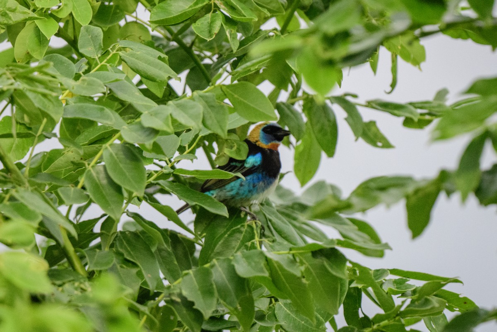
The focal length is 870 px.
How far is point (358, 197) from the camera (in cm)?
40.9
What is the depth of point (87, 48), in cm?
54.4
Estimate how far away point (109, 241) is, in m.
0.519
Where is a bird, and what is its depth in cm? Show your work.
Position in the image: (250, 169)
Edges: (179, 212), (284, 130)
Span in pixels = √((284 - 179)² + (212 - 130)²) = 133 px
Physical span ≈ 12.8 cm
Depth = focal length × physical span / span in pixels = 870 × 12.8 / 133 = 83.7 cm
